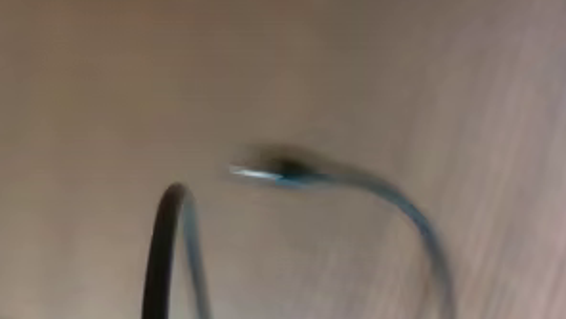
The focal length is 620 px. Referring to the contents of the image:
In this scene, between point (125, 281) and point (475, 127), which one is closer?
point (475, 127)

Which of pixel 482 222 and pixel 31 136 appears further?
pixel 31 136

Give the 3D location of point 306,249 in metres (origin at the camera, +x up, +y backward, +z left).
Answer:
(-0.043, -0.304, -0.010)

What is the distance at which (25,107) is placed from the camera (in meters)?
0.32

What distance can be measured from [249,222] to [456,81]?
11.0cm

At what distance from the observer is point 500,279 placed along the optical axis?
294 mm

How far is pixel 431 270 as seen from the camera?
0.30 meters

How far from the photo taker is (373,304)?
301mm

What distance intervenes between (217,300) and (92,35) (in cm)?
15.0

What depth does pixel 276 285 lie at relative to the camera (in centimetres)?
30.7

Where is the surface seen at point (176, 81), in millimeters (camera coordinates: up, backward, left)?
(39, -306, 53)

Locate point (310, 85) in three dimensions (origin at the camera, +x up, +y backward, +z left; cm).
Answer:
(3.4, -29.8, -1.1)

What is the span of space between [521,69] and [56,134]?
219 millimetres

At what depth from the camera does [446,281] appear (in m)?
0.30

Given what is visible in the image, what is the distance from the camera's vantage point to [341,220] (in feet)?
0.99

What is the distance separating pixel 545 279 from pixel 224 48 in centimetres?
17.5

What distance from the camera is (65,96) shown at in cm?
31.4

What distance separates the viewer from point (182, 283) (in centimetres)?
31.3

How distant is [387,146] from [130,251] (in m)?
0.14
